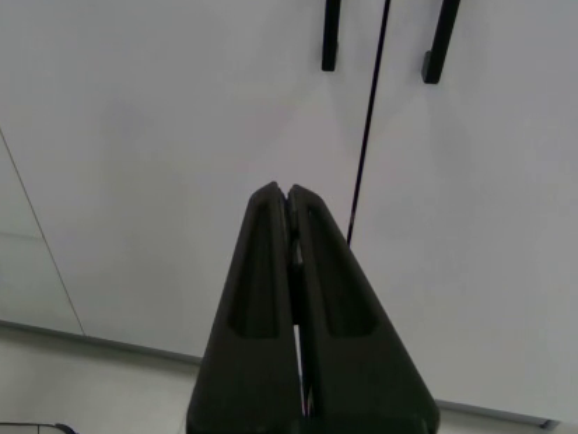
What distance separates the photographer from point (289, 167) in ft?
1.44

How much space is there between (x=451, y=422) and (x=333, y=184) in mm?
510

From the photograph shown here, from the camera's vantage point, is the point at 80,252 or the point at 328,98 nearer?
the point at 328,98

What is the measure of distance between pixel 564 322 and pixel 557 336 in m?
0.03

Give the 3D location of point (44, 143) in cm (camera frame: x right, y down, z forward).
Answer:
(-26.3, -7.8, 46.6)

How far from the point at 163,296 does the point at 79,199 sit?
174 mm

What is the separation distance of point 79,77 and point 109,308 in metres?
0.35

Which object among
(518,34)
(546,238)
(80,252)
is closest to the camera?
(518,34)

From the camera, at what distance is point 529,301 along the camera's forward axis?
48.9 cm

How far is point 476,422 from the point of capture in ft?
2.41

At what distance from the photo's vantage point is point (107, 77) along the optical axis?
0.41 meters

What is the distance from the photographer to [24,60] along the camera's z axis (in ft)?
1.34

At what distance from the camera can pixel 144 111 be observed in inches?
16.83

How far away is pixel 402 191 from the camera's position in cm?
42.3

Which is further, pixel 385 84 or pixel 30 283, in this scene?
pixel 30 283

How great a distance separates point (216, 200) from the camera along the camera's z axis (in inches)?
19.25

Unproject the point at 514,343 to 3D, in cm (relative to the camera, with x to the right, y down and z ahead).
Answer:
(25.6, 14.5, 53.5)

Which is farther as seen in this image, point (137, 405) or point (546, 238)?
point (137, 405)

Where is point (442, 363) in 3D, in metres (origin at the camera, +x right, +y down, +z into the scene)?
(0.192, 0.184, 0.582)

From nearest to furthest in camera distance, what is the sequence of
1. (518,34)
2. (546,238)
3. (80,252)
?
(518,34) → (546,238) → (80,252)

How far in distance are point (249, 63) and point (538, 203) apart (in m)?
0.28

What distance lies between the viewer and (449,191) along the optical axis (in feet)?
1.36

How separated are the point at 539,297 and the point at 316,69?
1.080 feet
